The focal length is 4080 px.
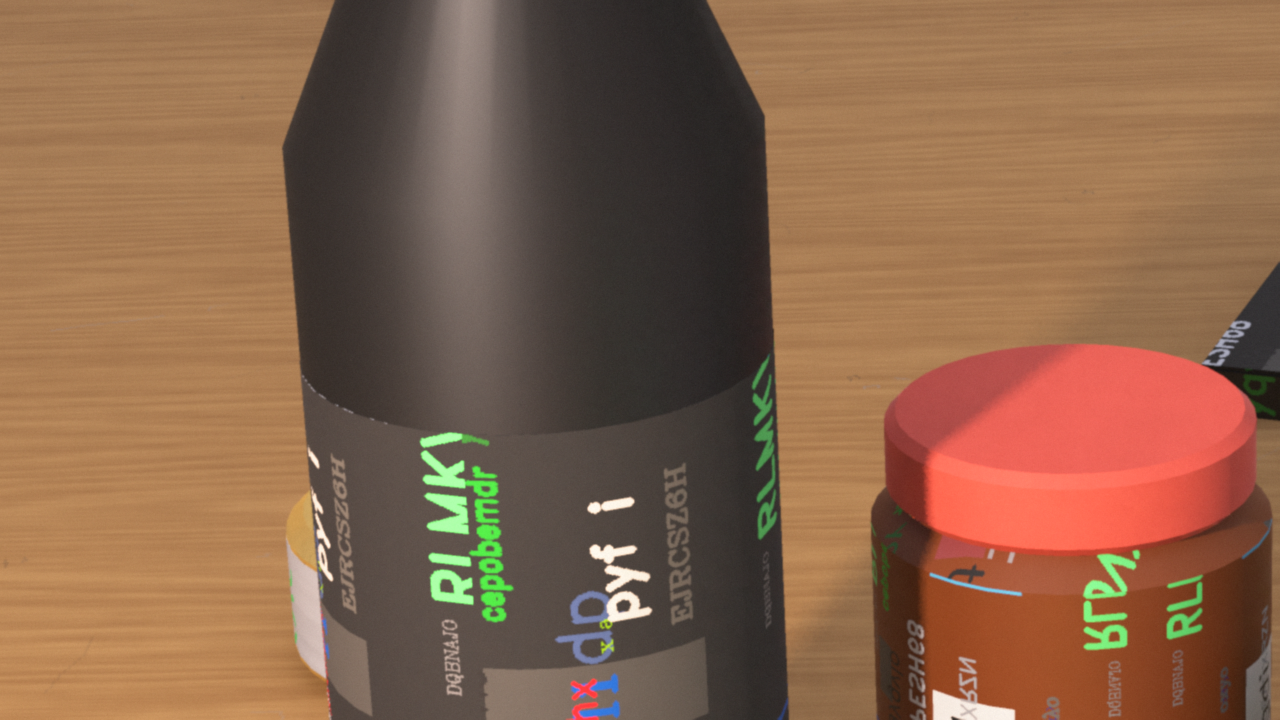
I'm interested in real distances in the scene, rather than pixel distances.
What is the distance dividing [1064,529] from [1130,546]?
12 mm

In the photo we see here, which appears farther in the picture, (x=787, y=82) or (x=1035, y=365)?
(x=787, y=82)

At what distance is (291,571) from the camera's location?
88.7 cm

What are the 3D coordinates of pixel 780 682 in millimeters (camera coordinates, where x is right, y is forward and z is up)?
(23, 664, -52)

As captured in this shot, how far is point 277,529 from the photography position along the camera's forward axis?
970mm

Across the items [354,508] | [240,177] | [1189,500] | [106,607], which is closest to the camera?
[354,508]

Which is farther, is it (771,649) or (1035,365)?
(1035,365)

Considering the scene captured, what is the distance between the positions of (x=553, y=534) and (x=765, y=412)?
0.043 m

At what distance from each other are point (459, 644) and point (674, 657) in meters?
0.034

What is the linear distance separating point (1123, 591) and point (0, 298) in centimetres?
51.8

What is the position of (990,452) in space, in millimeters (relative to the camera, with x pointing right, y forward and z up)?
(60, 693, -16)

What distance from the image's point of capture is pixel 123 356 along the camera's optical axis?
1.083 metres

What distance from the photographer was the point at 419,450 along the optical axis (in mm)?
624

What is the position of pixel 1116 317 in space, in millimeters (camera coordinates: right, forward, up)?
(126, 1074, 11)

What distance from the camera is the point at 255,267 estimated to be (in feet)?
3.754

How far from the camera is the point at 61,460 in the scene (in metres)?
1.017

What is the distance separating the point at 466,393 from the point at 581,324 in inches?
0.82

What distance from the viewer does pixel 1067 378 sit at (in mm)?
723

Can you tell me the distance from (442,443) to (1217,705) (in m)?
0.159

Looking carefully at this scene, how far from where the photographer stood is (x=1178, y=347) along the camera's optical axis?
1052 millimetres

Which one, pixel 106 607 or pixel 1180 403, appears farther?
pixel 106 607

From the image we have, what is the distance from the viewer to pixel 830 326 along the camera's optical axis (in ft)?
3.539

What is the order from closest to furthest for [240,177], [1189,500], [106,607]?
[1189,500] < [106,607] < [240,177]
